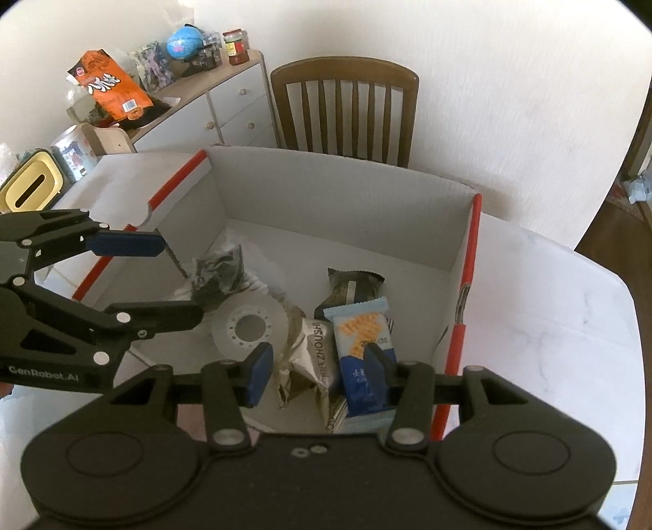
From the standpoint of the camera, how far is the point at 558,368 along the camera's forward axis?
0.221 metres

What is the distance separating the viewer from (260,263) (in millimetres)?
274

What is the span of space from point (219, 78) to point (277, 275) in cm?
84.2

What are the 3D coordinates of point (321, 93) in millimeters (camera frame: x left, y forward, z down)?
(-10, 853, -597)

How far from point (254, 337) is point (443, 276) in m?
0.195

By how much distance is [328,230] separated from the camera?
326 millimetres

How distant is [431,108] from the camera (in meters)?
0.808

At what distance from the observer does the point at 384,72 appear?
713 millimetres

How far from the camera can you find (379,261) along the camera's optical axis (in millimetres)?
315

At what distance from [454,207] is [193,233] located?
270 mm

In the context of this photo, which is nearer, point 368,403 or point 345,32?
point 368,403

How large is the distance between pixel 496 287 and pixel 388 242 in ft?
0.421

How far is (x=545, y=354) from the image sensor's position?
23.2cm

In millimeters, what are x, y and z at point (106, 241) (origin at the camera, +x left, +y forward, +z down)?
(143, 167, -25)

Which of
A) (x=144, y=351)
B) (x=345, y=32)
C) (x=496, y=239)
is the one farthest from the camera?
(x=345, y=32)

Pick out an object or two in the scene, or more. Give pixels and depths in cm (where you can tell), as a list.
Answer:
- silver packet (314, 359): 21.2 cm
- biscuit packet (359, 345)
- low drawer cabinet (228, 106): 82.7 cm
- tape roll (249, 326): 23.1 cm
- yellow tissue box (29, 188)

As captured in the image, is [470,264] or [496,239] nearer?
[470,264]

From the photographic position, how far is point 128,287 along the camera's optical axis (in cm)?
25.1
